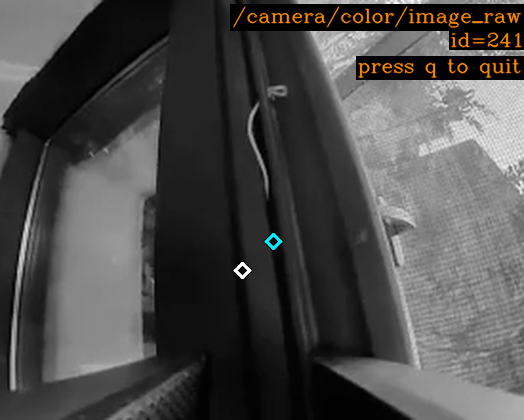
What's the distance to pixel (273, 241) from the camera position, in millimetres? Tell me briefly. Pixel (273, 241) sits 116 millimetres from the camera.
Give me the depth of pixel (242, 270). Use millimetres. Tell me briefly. In this image, the depth of pixel (242, 270) is roughly 117 millimetres.
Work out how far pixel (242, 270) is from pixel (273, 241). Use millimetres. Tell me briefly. distance from pixel (242, 270) to pixel (273, 241) is roughly 17 millimetres
